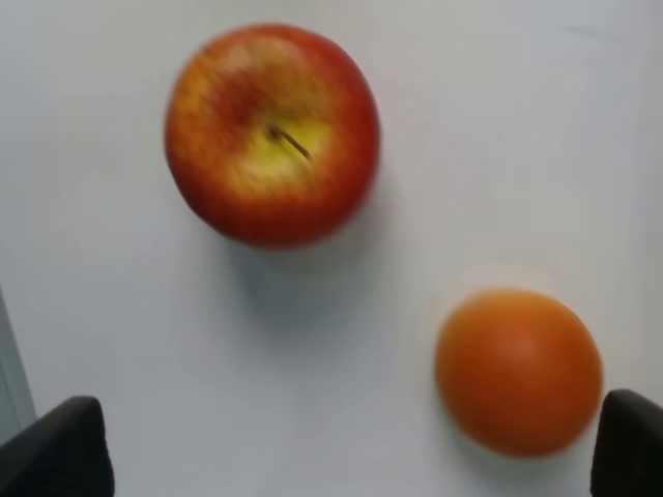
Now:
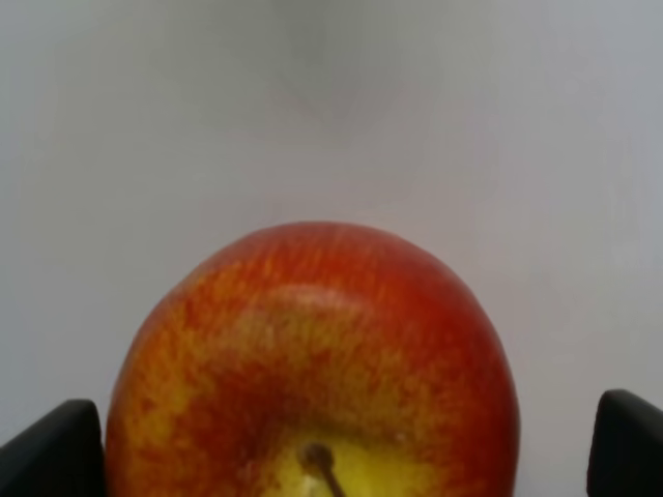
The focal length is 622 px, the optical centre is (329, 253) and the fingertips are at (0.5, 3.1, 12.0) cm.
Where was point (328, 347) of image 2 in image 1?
[275, 61]
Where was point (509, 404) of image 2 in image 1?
[369, 103]
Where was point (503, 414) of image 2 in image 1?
[365, 106]
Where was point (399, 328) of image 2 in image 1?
[309, 55]
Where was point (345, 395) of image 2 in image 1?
[284, 88]
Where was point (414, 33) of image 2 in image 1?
out of view
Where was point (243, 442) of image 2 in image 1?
[237, 113]
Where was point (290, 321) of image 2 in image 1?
[257, 50]
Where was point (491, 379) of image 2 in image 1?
[358, 88]
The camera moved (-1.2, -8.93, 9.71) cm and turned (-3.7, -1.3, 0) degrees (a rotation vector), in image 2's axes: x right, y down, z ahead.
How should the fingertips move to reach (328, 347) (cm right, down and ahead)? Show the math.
Match in image 1: (275, 61)
Lens distortion: small
With the camera's turn undone = (275, 61) rotated by (3.7, 1.3, 0) degrees = (288, 16)
Shift in y = 16 − 347 = -331 px
Pixels from centre = 16 − 253 = -237 px
Depth = (focal length × move down − pixels from centre × move ahead) / shift = (622 × (-8.93) − (-237) × 9.71) / (-331) = (-5554.46 − (-2301.27)) / (-331) = -3253.19 / (-331) = 9.8 cm
Right of the camera = (x − centre x) × depth / focal length = (328 − 329) × 9.8 / 622 = 0.0 cm
Down from the camera = (y − centre y) × depth / focal length = (347 − 253) × 9.8 / 622 = 1.5 cm
From the fingertips = (right, down, depth) − fingertips = (0.0, 1.5, 9.8) − (0.5, 3.1, 12.0) = (-0.5, -1.6, -2.2) cm
Would closing now pinch that exact spot? no
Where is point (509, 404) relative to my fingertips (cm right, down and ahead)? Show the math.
Match in image 1: (369, 103)
Lens distortion: small
With the camera's turn undone = (369, 103) rotated by (3.7, 1.3, 0) degrees = (384, 59)
Shift in y = 59 − 404 = -345 px
Pixels from centre = 59 − 253 = -194 px
Depth = (focal length × move down − pixels from centre × move ahead) / shift = (622 × (-8.93) − (-194) × 9.71) / (-345) = (-5554.46 − (-1883.74)) / (-345) = -3670.72 / (-345) = 10.6 cm
Right of the camera = (x − centre x) × depth / focal length = (509 − 329) × 10.6 / 622 = 3.1 cm
Down from the camera = (y − centre y) × depth / focal length = (404 − 253) × 10.6 / 622 = 2.6 cm
From the fingertips = (right, down, depth) − fingertips = (3.1, 2.6, 10.6) − (0.5, 3.1, 12.0) = (2.6, -0.5, -1.4) cm
Would closing now pinch that exact spot? maybe
